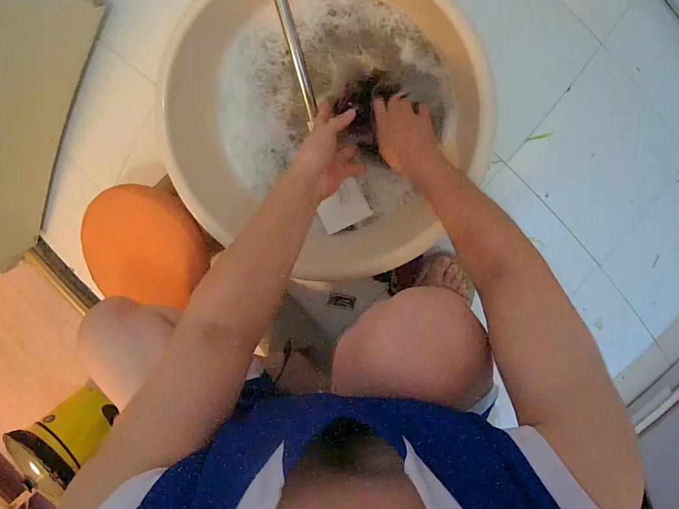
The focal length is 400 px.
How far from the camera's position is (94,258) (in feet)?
2.22

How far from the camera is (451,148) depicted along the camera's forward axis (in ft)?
1.95

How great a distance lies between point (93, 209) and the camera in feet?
2.17

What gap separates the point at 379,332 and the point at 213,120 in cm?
53.2

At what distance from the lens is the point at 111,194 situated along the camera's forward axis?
2.126 feet

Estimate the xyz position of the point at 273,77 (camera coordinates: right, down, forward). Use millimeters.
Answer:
(-108, -296, 617)

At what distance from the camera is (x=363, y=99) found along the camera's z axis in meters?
0.62

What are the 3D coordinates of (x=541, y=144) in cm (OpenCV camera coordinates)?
(36.5, -18.8, 63.1)

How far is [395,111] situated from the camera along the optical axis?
57.9 cm

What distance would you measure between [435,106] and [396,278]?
328 millimetres

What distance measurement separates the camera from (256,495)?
0.21 metres

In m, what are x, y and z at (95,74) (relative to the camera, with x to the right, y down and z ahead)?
(-0.562, -0.408, 0.726)

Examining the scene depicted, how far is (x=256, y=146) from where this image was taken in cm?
67.4

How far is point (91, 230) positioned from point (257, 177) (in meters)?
0.35

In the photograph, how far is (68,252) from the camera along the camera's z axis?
0.98m
